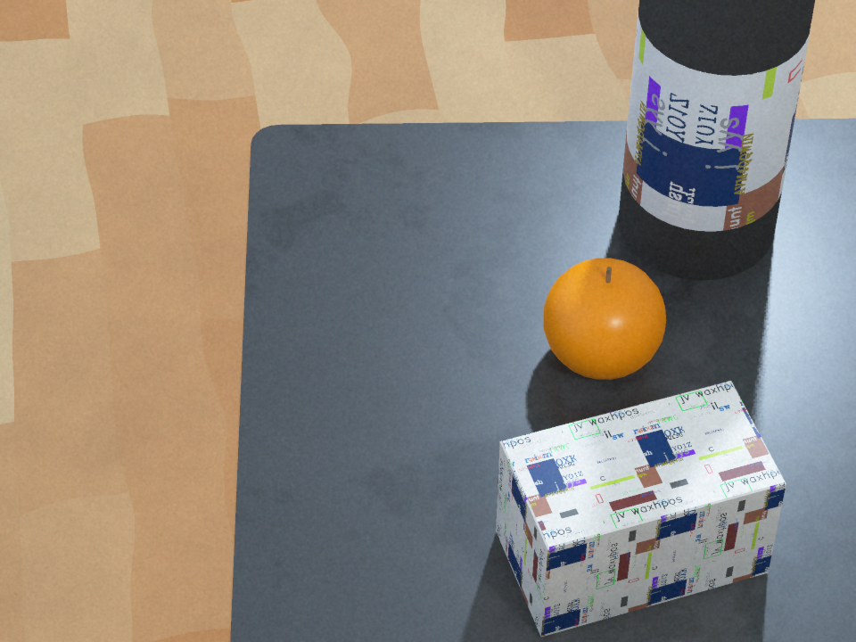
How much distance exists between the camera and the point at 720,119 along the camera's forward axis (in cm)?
118.8

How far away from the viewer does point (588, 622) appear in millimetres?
1137

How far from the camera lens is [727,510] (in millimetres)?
1101

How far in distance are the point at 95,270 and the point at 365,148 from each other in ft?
0.573

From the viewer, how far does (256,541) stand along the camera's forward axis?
1.169 m

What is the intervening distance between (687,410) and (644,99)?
0.179 metres

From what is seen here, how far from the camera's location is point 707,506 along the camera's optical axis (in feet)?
3.584

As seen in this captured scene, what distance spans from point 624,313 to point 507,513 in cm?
12.9

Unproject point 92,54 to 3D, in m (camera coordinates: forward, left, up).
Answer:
(1.397, 0.201, 0.159)

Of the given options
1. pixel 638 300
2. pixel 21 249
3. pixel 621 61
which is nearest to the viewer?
pixel 638 300

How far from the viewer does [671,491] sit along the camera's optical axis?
109.6 centimetres

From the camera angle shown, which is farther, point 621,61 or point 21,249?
point 621,61

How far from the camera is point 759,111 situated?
118.8 centimetres

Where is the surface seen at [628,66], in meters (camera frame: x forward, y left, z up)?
(1.393, -0.120, 0.152)

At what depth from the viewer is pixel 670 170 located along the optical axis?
1227 millimetres

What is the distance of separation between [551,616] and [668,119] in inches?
10.49

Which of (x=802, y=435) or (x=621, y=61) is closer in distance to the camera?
(x=802, y=435)

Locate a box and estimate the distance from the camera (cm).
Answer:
[637, 506], 109.0 cm
